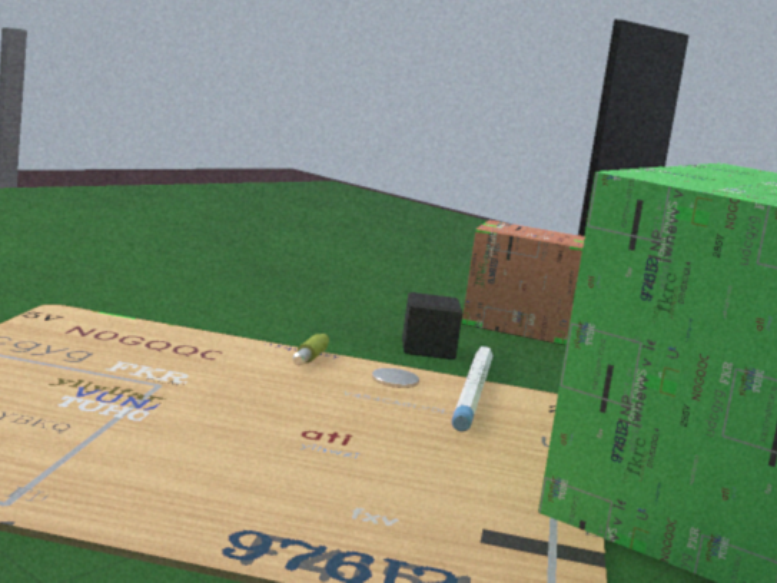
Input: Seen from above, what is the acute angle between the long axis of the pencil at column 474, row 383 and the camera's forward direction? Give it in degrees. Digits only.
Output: 9
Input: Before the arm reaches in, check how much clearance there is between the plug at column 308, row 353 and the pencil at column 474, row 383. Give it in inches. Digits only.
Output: 2.6
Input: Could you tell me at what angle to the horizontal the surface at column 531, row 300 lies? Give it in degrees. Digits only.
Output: 90
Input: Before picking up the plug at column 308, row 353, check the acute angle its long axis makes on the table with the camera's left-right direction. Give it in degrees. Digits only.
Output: 76
